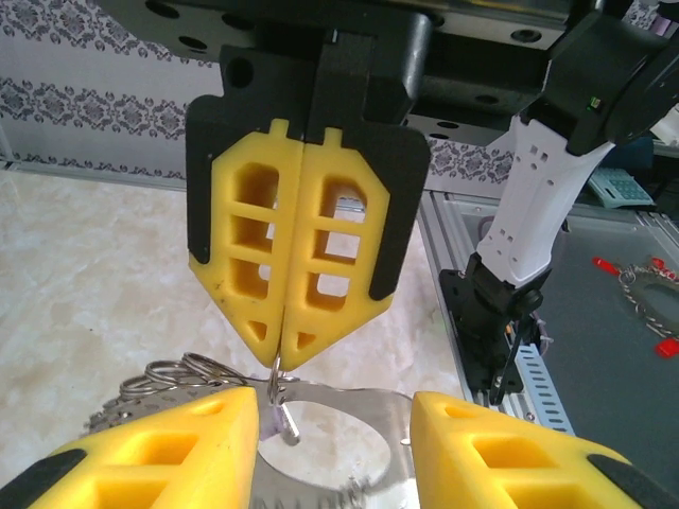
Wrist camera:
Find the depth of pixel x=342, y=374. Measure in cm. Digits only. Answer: 49.5
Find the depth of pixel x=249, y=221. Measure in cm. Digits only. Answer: 10.4
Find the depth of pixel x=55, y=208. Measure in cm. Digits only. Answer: 60.4
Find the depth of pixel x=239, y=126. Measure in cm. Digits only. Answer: 8.8
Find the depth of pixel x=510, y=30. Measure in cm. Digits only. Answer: 8.6
